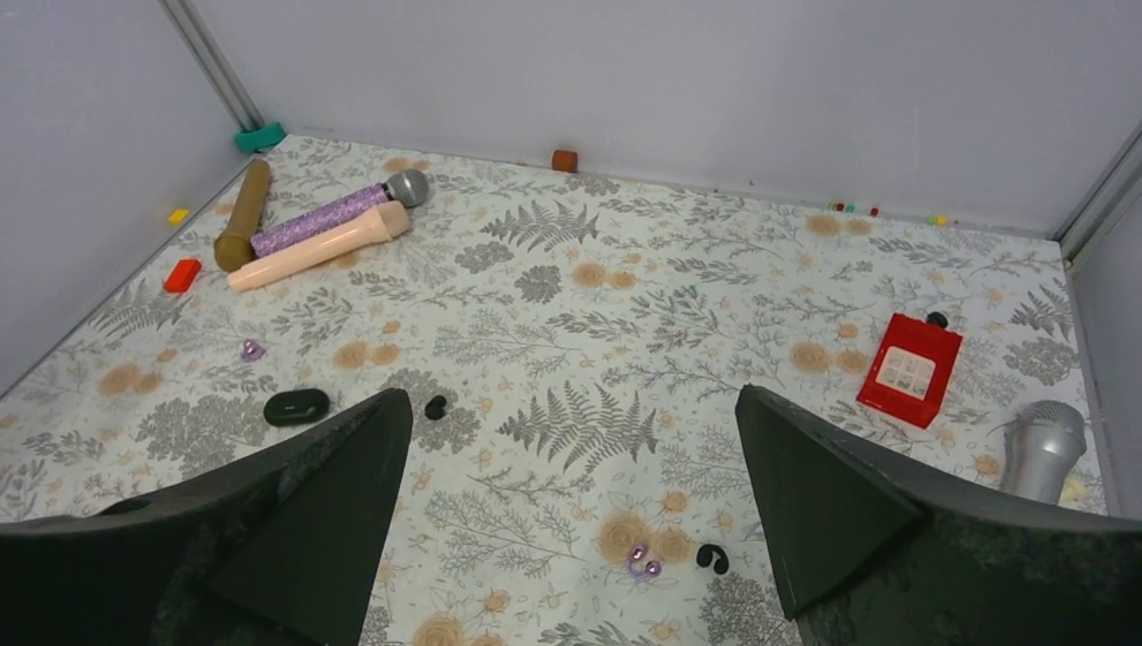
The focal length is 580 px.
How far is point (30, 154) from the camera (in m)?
0.718
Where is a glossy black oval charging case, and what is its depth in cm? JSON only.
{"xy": [299, 407], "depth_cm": 59.4}
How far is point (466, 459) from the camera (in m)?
0.562
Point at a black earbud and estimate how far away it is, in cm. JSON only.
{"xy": [707, 551], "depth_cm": 48.1}
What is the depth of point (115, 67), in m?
0.784
